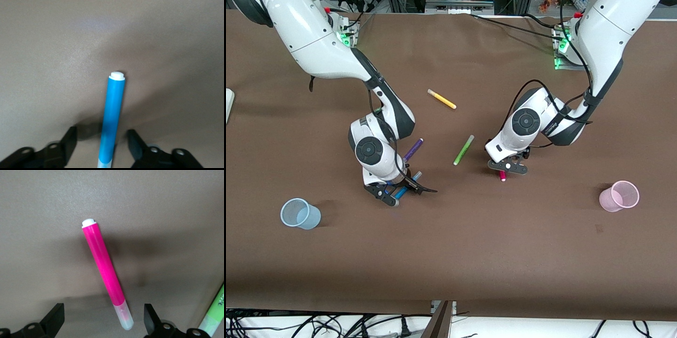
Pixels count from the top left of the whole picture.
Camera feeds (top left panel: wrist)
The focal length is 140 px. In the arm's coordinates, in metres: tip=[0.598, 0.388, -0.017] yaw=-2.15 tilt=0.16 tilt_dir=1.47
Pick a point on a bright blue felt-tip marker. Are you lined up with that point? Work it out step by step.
Bright blue felt-tip marker: at (113, 117)
Going straight down, the gripper lands at: (103, 133)
Error right in the image ~ 0.015 m
Error up in the image ~ 0.032 m
Image right, in the arm's axes = (cos(yaw), sin(yaw)) = (cos(-2.15), sin(-2.15)) = (-0.547, -0.837)
Image up, in the arm's axes = (-sin(yaw), cos(yaw)) = (0.837, -0.547)
Move = error right * image right + error up * image up = 0.015 * (-0.547, -0.837) + 0.032 * (0.837, -0.547) = (0.019, -0.030) m
New position = tip + move = (0.598, 0.388) + (0.019, -0.030) = (0.617, 0.358) m
Distance to move = sqrt(0.019**2 + (-0.030)**2) = 0.036 m
Lined up (within 0.02 m)? 0.036 >= 0.02, so no
